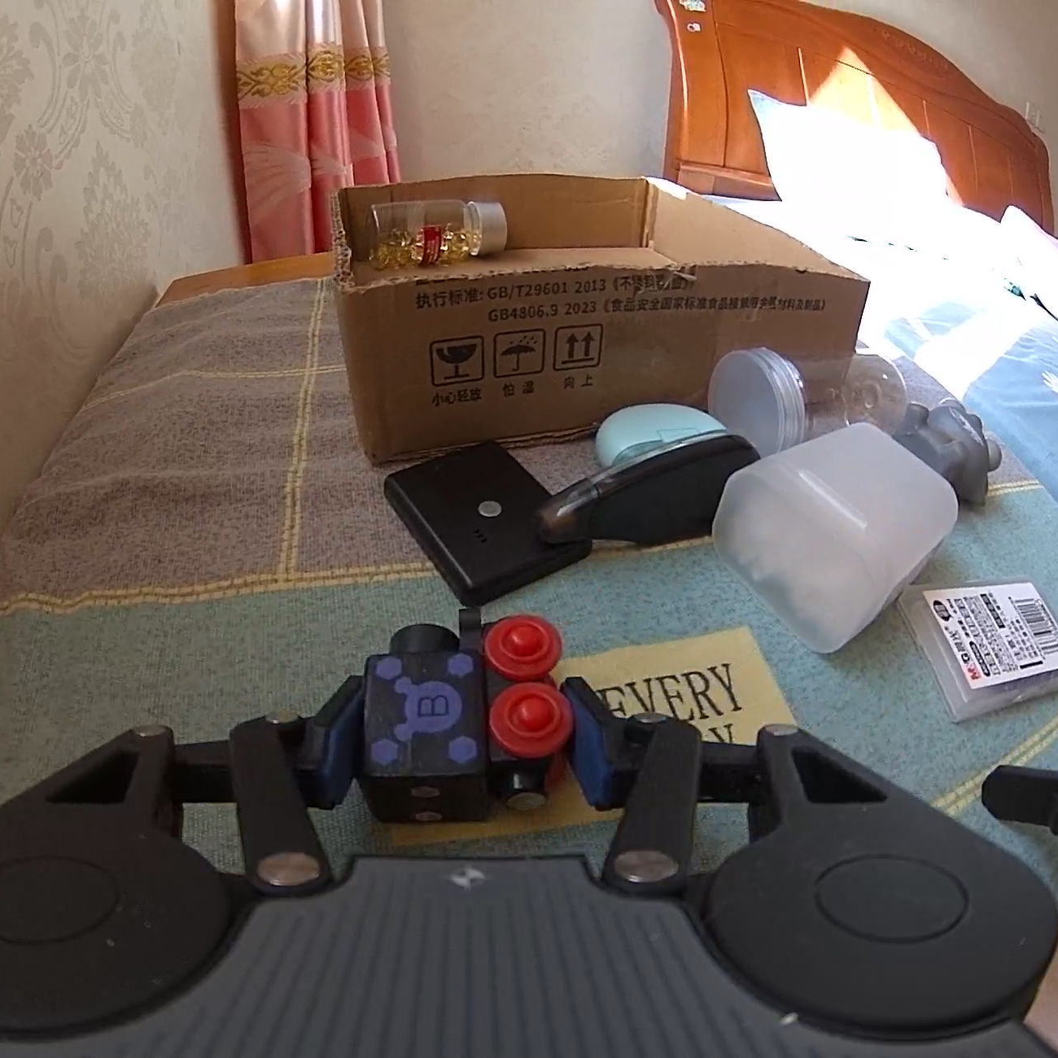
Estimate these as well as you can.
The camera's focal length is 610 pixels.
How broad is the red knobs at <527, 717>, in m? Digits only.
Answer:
0.018
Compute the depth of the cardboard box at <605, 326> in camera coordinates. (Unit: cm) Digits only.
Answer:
22.0
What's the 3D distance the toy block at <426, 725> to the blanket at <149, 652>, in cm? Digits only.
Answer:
10.8
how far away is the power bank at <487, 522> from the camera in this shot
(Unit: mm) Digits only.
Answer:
207
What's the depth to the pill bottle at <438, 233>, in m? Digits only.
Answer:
0.362
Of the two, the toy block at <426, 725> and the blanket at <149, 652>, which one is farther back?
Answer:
blanket
